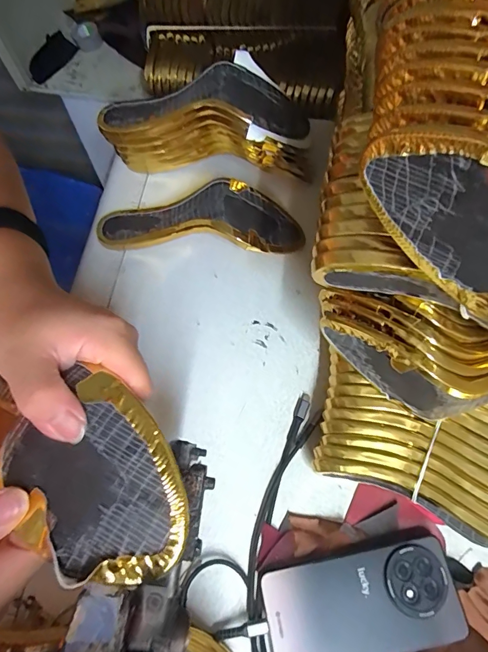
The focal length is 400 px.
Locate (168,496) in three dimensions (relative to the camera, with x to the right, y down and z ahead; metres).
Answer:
(-0.039, 0.089, 0.207)

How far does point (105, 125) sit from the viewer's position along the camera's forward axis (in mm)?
470

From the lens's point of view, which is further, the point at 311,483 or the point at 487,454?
the point at 311,483

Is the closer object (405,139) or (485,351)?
(405,139)

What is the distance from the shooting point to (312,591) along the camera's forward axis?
0.339 m

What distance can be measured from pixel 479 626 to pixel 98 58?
914 mm

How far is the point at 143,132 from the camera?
46.9 cm

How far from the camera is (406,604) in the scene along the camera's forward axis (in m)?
0.331

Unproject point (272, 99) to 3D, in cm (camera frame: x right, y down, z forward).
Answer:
(3.3, -25.9, 45.3)

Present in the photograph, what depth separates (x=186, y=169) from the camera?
0.527 meters

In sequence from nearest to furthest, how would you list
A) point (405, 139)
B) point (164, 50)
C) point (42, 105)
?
point (405, 139) → point (164, 50) → point (42, 105)

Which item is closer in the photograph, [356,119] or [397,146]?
[397,146]

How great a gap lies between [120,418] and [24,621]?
0.266 m

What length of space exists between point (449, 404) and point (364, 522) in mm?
152

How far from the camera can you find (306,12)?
601mm

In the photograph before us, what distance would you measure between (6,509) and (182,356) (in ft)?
0.815

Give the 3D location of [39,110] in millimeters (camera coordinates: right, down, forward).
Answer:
(-526, -555, 1020)

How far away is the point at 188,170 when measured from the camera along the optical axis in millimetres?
527

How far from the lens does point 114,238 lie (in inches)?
18.77

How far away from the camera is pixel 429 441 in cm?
34.1

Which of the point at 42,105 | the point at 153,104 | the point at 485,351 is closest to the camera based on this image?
the point at 485,351

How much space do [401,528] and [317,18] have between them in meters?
0.688

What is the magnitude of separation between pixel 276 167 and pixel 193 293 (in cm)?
18.1
